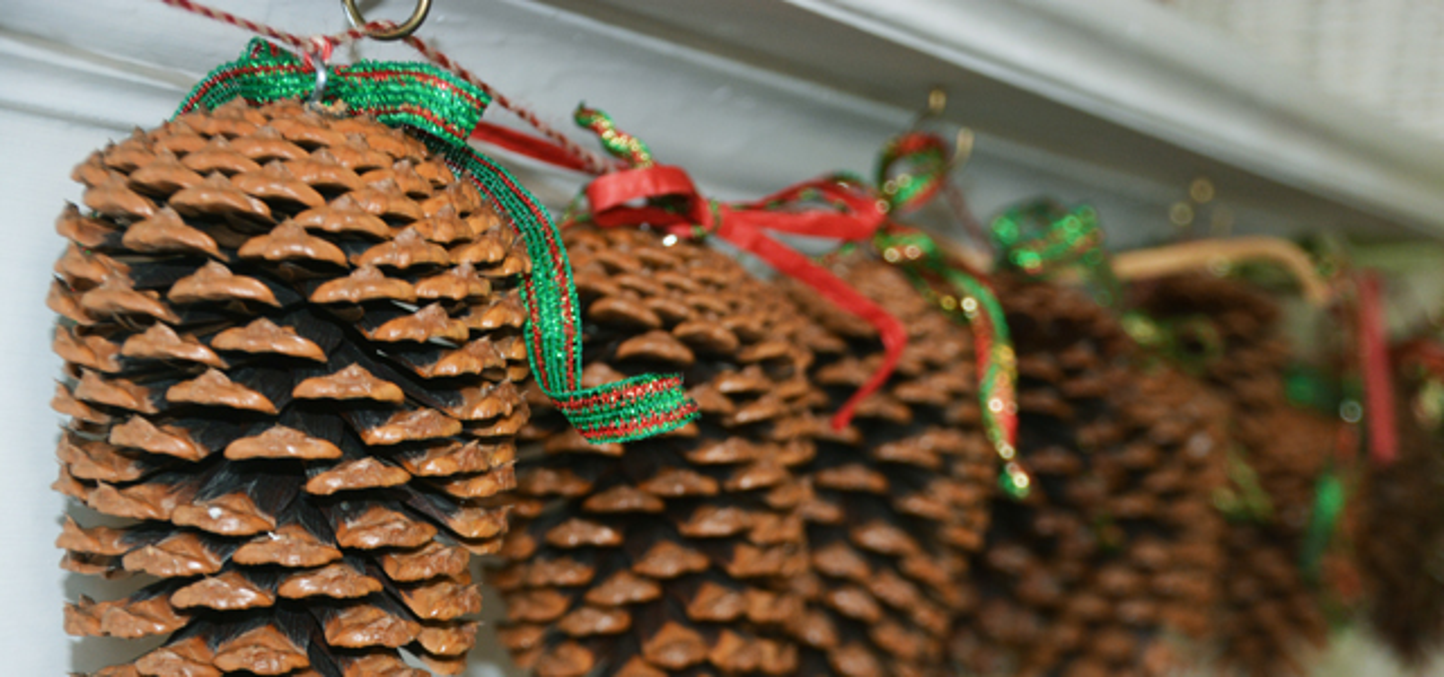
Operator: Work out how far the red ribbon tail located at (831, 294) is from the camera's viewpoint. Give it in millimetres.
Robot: 235 mm.
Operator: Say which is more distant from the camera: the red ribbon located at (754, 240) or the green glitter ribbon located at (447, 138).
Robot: The red ribbon.
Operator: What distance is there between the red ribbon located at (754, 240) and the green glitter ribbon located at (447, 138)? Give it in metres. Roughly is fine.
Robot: 0.08 m.
